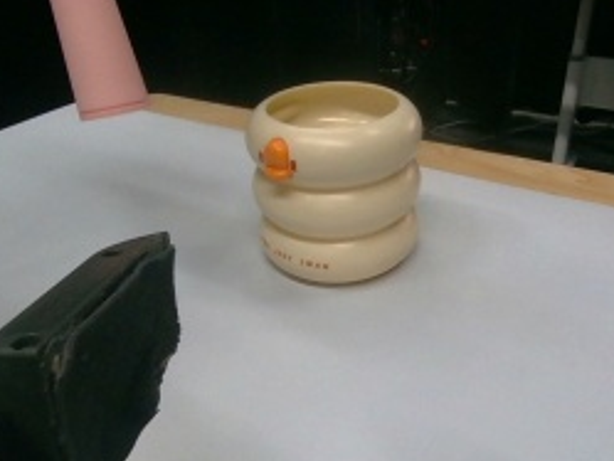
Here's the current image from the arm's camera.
How far is point x=309, y=151 from where the picture was taken, in inches? Reply in plain English.

10.9 in.

How far is point x=366, y=228 from where the picture was taken, in inches? Reply in plain English.

11.9 in.

How far is point x=62, y=373 from where the picture was taken, in inches? Reply in plain English.

2.6 in.

How far is point x=348, y=336 from where the picture was taken, in inches? Reply in plain English.

11.3 in.

